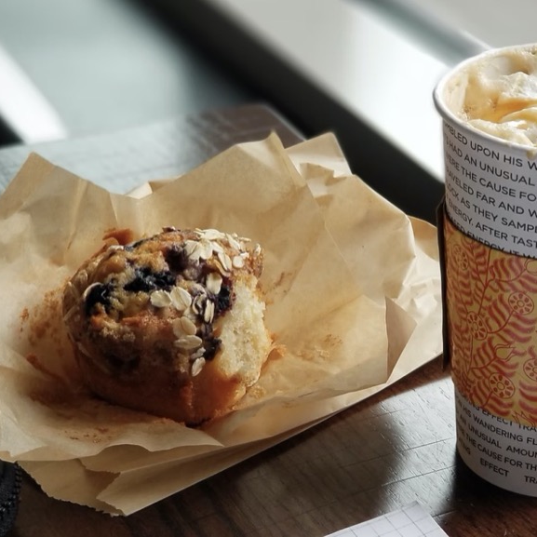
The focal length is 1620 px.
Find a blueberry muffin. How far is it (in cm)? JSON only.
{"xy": [169, 322], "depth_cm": 55.9}
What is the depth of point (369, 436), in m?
0.585
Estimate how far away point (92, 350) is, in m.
0.569
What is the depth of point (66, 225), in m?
0.627
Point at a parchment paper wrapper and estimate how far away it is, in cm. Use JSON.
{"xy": [305, 278], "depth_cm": 62.4}
